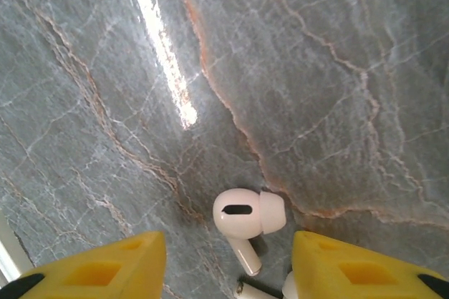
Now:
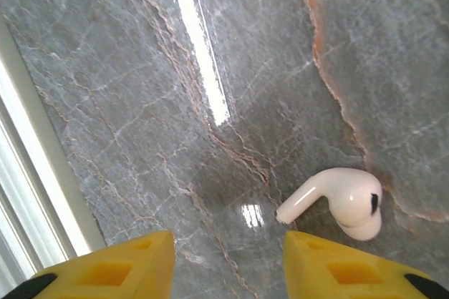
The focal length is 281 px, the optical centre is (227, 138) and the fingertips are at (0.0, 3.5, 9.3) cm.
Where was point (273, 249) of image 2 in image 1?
[190, 254]
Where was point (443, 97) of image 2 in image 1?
[319, 103]
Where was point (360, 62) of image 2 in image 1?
[244, 72]
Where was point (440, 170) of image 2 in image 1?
[325, 170]
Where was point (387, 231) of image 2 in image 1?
[289, 231]
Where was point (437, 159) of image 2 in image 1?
[322, 161]
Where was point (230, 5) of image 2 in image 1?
[119, 19]
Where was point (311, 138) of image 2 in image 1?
[210, 146]
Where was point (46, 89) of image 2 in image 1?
out of view
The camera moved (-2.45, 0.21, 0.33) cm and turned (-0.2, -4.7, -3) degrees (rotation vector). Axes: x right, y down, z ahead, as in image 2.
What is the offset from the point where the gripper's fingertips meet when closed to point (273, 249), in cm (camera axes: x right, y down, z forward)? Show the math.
Same point in image 1: (190, 254)
Lens distortion: small
With the camera's turn undone = (190, 254) rotated by (0.2, 4.7, 3) degrees = (207, 250)
Parallax in x = 207 - 273 = -66 px
Pixels from centre = 207 - 227 = -20 px
Depth = (focal length · move right - pixels from centre · move ahead) / parallax = (281 · (-2.45) - (-20) · 0.33) / (-66) = (-688.45 - (-6.6)) / (-66) = -681.85 / (-66) = 10.3 cm
Right of the camera = (x - centre x) · depth / focal length = (273 - 227) · 10.3 / 281 = 1.7 cm
Down from the camera = (y - centre y) · depth / focal length = (249 - 138) · 10.3 / 281 = 4.1 cm
Offset = (right, down, depth) - fingertips = (1.7, 4.1, 10.3) - (0.0, 3.5, 9.3) = (1.7, 0.6, 1.0) cm
Between the fingers? maybe
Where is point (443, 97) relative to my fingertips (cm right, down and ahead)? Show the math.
Same point in image 1: (319, 103)
Lens distortion: small
With the camera's turn undone = (319, 103) rotated by (0.2, 4.7, 3) degrees = (347, 107)
Parallax in x = 347 - 443 = -96 px
Pixels from centre = 347 - 227 = 120 px
Depth = (focal length · move right - pixels from centre · move ahead) / parallax = (281 · (-2.45) - 120 · 0.33) / (-96) = (-688.45 - 39.6) / (-96) = -728.05 / (-96) = 7.6 cm
Right of the camera = (x - centre x) · depth / focal length = (443 - 227) · 7.6 / 281 = 5.8 cm
Down from the camera = (y - centre y) · depth / focal length = (97 - 138) · 7.6 / 281 = -1.1 cm
Offset = (right, down, depth) - fingertips = (5.8, -1.1, 7.6) - (0.0, 3.5, 9.3) = (5.8, -4.6, -1.7) cm
Between the fingers? no
